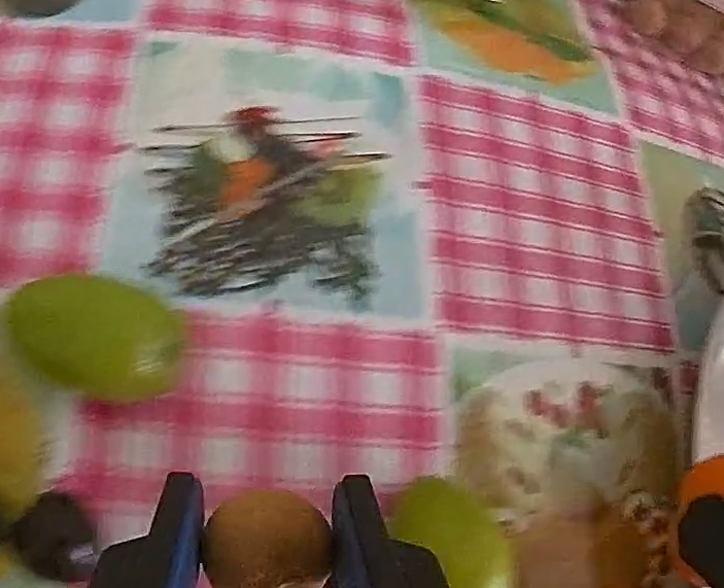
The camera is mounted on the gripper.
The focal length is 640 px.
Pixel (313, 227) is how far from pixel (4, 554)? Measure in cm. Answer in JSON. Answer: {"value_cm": 15.4}
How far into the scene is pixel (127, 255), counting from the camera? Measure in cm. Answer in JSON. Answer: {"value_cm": 20.4}
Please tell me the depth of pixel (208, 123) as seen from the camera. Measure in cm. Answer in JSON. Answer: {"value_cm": 23.4}
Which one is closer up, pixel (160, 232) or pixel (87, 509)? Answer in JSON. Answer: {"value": "pixel (87, 509)"}
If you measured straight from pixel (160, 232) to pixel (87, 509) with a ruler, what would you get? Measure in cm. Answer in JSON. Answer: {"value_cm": 9.9}
